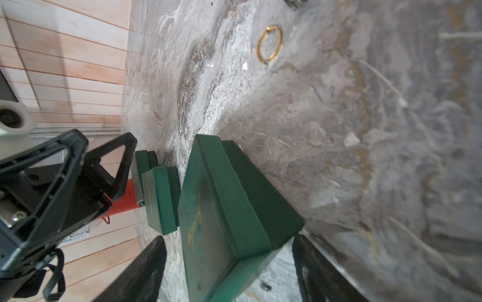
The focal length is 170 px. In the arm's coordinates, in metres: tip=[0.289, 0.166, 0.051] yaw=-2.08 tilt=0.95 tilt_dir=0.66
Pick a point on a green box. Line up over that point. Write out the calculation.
Green box: pixel (161, 186)
Spot straight below the gripper: (277, 220)
Gap right in the picture ≈ -0.168 m
Gap up in the picture ≈ -0.017 m (as if seen from straight overhead; perspective puts the point's pixel above the landing spot)
Picture right, in the arm's axes = (cos(yaw), sin(yaw)) = (cos(-2.08), sin(-2.08)) = (-0.487, -0.873)
Picture up, in the arm's axes = (-sin(yaw), cos(yaw)) = (0.873, -0.487)
Move = gap right × picture right + gap up × picture up = -0.168 × (-0.487, -0.873) + (-0.017) × (0.873, -0.487) = (0.067, 0.155) m
New position = tip + move = (0.289, 0.166) + (0.067, 0.155) = (0.356, 0.321) m
Length of the move = √(0.067² + 0.155²) = 0.169 m
Lined up before the move (within 0.02 m)? 0.169 ≥ 0.02, so no
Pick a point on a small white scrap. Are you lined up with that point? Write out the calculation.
Small white scrap: pixel (352, 141)
Spot straight below the gripper: (277, 220)
Gap right in the picture ≈ 0.040 m
Gap up in the picture ≈ 0.056 m
Picture right, in the arm's axes = (cos(yaw), sin(yaw)) = (cos(-2.08), sin(-2.08)) = (-0.487, -0.873)
Picture up, in the arm's axes = (-sin(yaw), cos(yaw)) = (0.873, -0.487)
Move = gap right × picture right + gap up × picture up = 0.040 × (-0.487, -0.873) + 0.056 × (0.873, -0.487) = (0.029, -0.062) m
New position = tip + move = (0.289, 0.166) + (0.029, -0.062) = (0.318, 0.104) m
Length of the move = √(0.029² + (-0.062)²) = 0.068 m
Lined up (within 0.02 m)? 0.068 ≥ 0.02, so no
